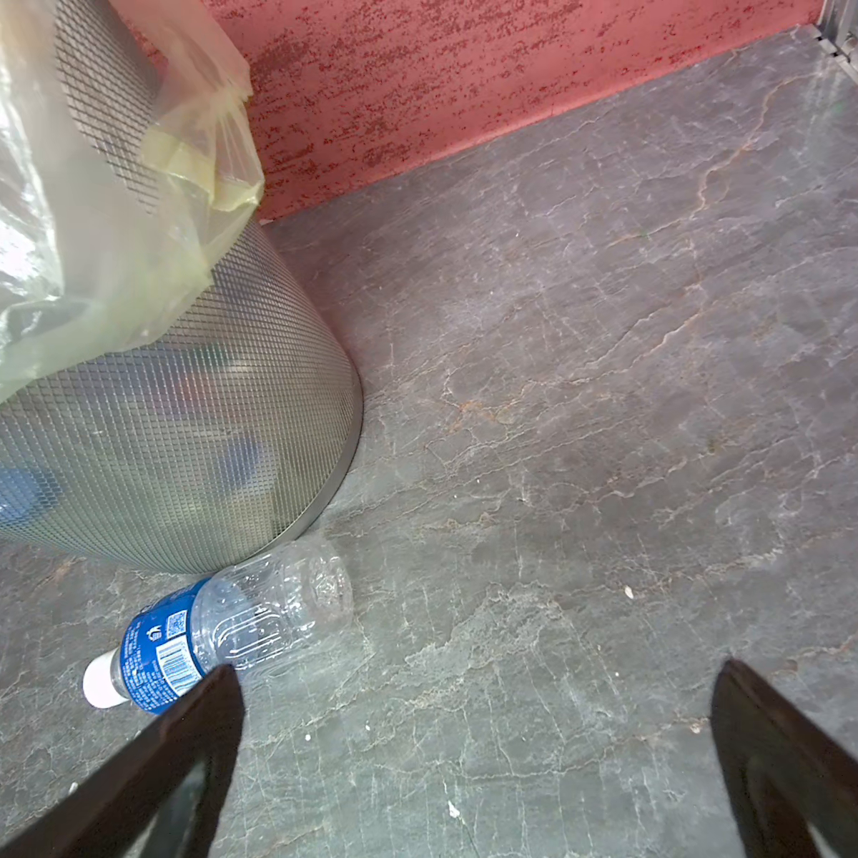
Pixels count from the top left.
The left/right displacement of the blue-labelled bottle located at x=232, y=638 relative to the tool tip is 12.9 cm to the left.
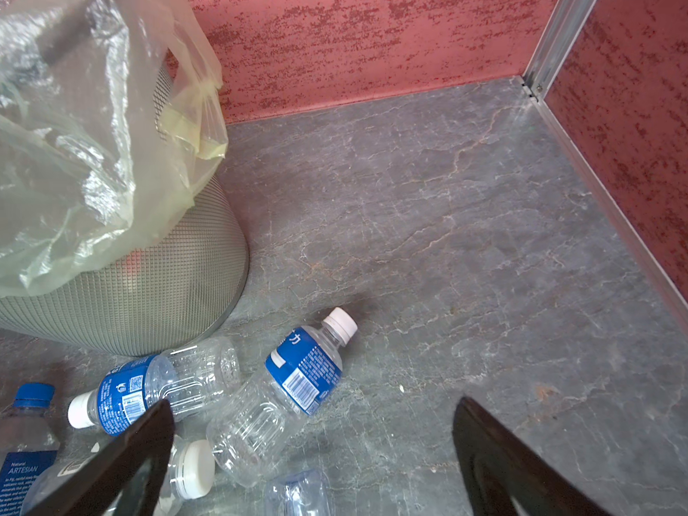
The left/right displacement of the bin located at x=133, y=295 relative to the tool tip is 14.9 cm to the left.
